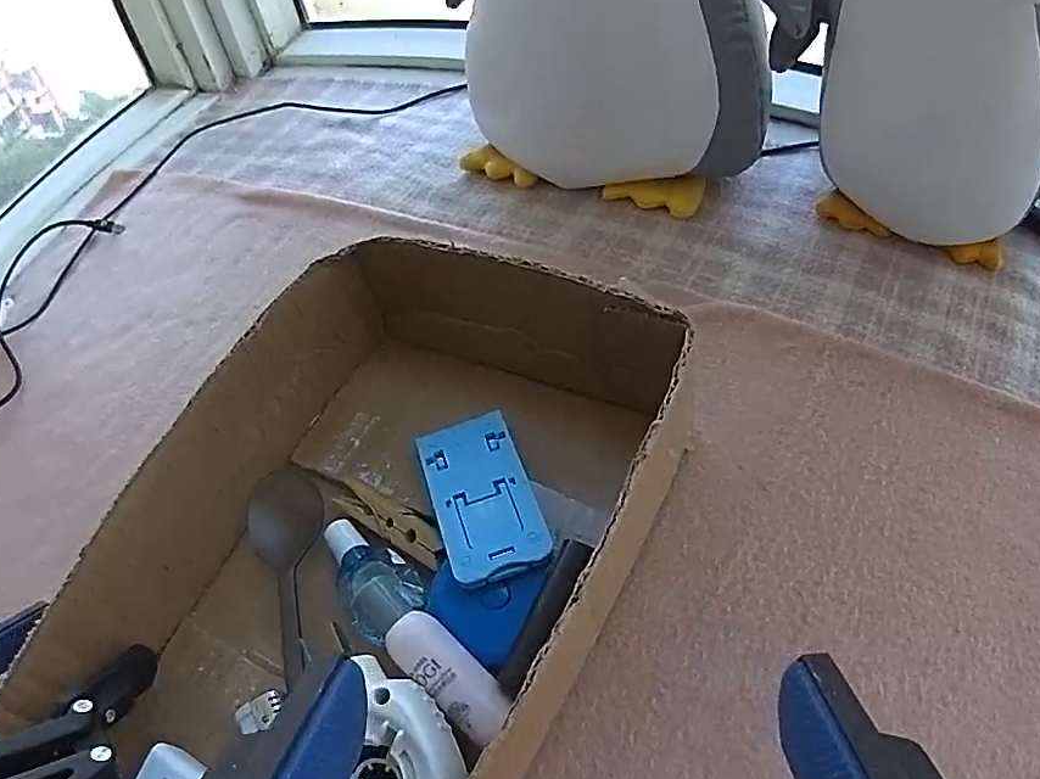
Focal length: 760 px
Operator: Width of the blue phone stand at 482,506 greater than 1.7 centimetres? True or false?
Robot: true
